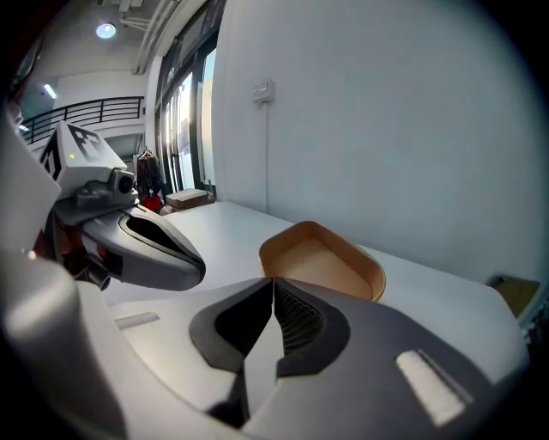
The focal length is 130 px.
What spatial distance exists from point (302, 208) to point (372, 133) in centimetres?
32.7

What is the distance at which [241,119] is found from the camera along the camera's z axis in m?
0.50

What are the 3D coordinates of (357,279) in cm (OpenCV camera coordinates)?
(10.5, 8.0, 13.9)

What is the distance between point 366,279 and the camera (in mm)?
133

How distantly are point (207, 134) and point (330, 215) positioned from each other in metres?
1.48

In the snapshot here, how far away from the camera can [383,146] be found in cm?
26.2

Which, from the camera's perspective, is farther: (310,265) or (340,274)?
(310,265)

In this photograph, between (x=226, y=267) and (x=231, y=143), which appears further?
(x=231, y=143)

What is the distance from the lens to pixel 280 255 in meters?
0.22

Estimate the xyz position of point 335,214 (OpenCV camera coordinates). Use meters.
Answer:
(0.201, -0.009, 0.401)

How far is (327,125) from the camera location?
0.33m

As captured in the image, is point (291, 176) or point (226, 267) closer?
point (226, 267)

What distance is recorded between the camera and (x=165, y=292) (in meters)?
0.17

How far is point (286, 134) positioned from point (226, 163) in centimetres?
37.0

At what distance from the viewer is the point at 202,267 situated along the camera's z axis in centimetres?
9.9

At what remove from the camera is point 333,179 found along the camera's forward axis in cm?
37.5

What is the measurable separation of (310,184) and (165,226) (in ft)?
1.35

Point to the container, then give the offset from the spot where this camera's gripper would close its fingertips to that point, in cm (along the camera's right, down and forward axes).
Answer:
[321, 257], offset (7.9, 0.9, 8.3)
